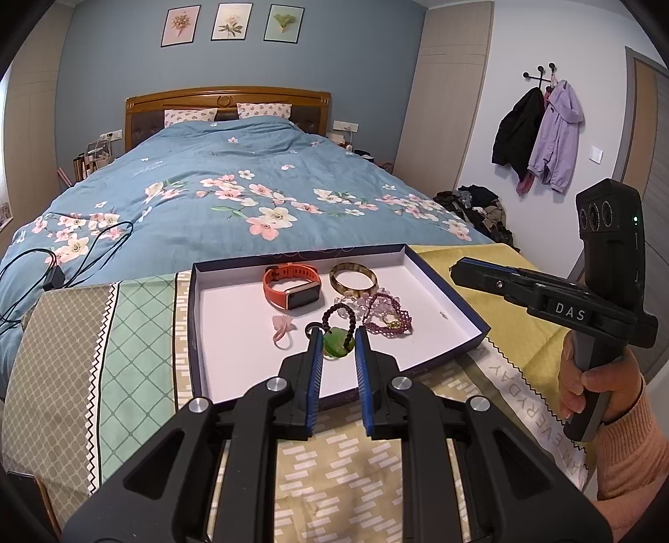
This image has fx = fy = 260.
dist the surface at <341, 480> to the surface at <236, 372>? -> 4.9 in
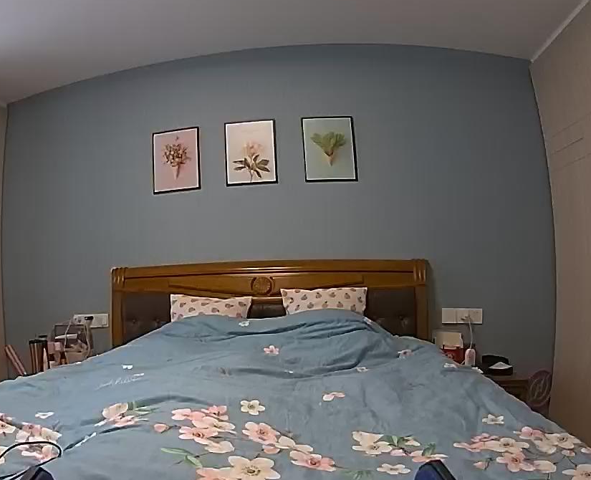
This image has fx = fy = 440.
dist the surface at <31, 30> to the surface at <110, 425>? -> 89.0 in
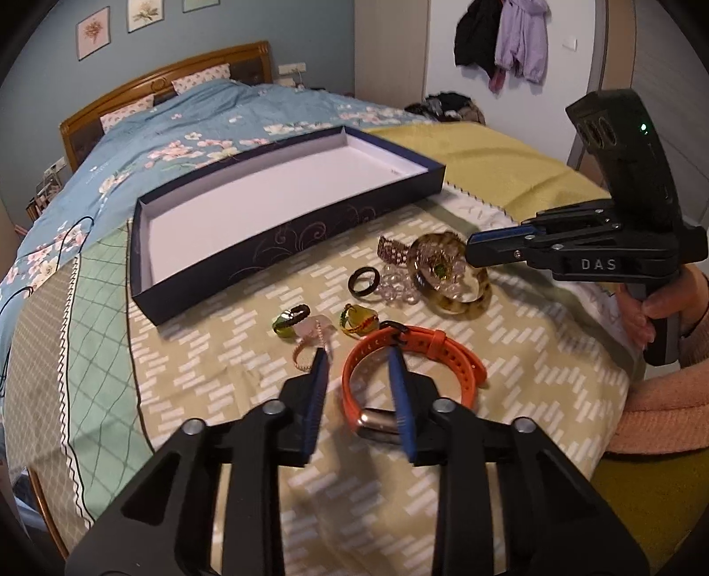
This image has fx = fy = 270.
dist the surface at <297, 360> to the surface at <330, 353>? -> 0.8 in
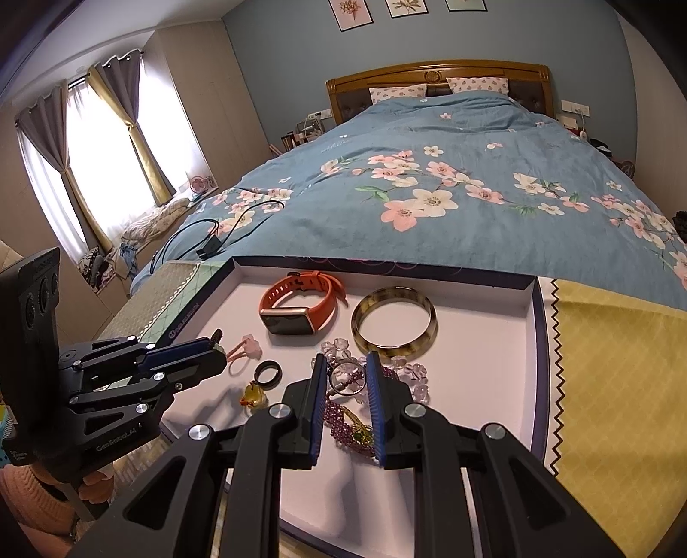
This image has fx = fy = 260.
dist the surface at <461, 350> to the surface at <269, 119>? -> 116.5 in
